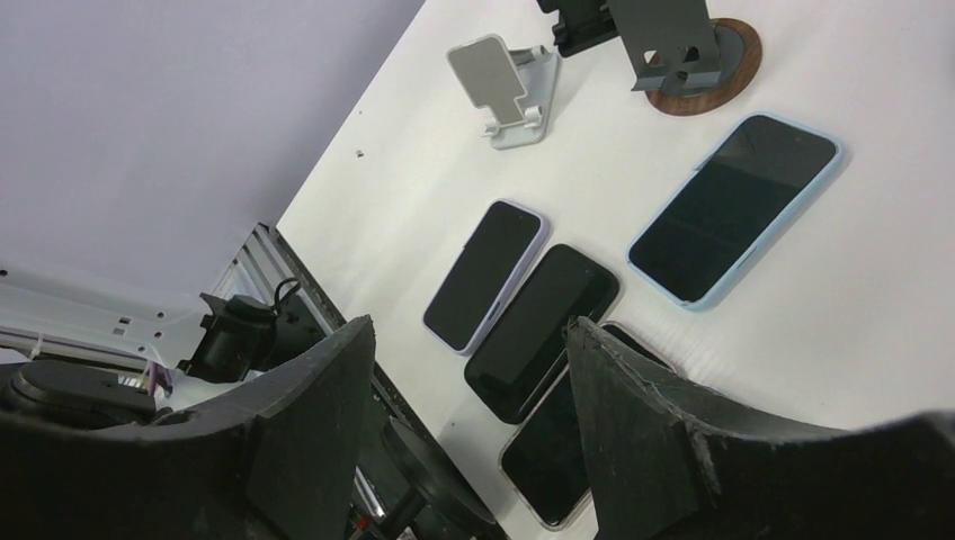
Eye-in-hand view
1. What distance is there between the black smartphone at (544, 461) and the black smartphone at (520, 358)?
About 8.4 cm
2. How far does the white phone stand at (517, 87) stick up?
About 9.5 cm
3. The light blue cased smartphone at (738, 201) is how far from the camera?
About 34.7 cm
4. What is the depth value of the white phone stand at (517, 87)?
About 46.6 cm
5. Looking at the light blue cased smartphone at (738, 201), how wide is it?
About 8.0 cm
